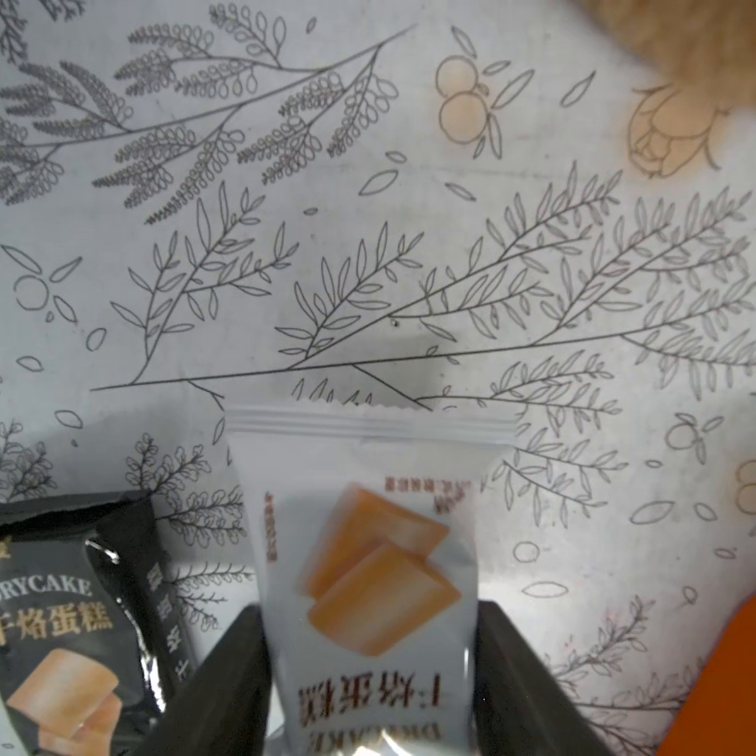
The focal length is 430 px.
**Question:** Suppose someone mistakenly exchanged the positions of the white packet at (370, 618) and the black packet at (55, 565). Would the white packet at (370, 618) end up on the right or left of the black packet at (55, 565) from this camera's view?
**Answer:** left

**Question:** Between the claim that the black packet at (55, 565) is further left than the white packet at (370, 618) and the claim that the white packet at (370, 618) is further left than the black packet at (55, 565), which is correct, the first claim or the second claim?
**Answer:** the first claim

